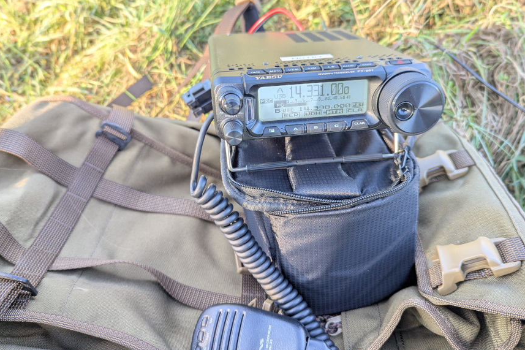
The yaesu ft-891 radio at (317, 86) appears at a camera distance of fourteen inches.
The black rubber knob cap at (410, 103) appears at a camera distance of thirteen inches.
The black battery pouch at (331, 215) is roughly five inches across.
